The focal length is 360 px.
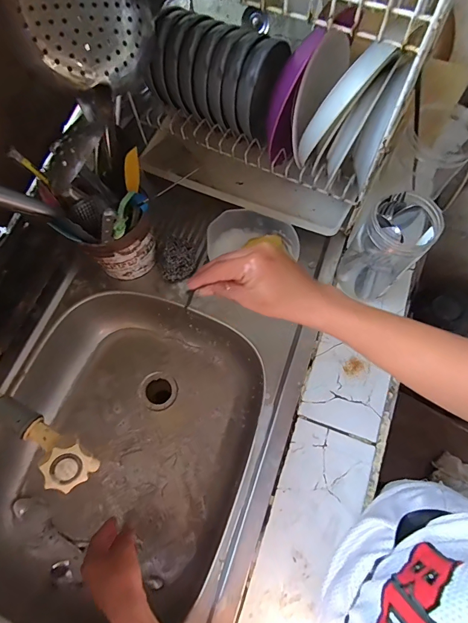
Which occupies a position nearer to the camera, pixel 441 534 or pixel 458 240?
pixel 441 534

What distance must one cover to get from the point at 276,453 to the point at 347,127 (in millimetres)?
475

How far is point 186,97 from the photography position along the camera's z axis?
0.576m

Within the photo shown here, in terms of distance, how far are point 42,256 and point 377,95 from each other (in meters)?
0.556

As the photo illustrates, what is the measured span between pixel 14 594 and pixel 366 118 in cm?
81.8

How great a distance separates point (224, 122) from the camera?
0.585 m

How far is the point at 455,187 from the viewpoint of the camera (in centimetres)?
78.2

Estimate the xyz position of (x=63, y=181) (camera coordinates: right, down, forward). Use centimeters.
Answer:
(-15.7, -11.9, 32.8)

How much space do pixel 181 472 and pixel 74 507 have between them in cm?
18.3

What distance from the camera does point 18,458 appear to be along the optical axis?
23.70 inches

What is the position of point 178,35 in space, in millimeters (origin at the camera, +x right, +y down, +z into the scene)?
(-76, -379, 491)

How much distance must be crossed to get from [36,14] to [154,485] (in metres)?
0.648

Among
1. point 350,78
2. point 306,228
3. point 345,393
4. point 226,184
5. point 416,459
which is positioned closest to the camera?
point 350,78

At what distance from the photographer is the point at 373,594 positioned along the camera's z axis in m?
0.285

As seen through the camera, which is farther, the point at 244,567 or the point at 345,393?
the point at 345,393

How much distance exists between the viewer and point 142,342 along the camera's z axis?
68.1 centimetres

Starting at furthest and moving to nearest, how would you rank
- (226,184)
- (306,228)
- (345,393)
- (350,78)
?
1. (226,184)
2. (306,228)
3. (345,393)
4. (350,78)

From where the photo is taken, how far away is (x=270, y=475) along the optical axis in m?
0.501

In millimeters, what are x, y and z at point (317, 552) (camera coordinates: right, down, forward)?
(110, 319, 473)

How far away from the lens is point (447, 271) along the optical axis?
101.0cm

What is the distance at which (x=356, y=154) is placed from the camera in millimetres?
546

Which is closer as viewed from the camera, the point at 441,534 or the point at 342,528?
the point at 441,534

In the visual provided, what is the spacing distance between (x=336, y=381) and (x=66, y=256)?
19.57 inches
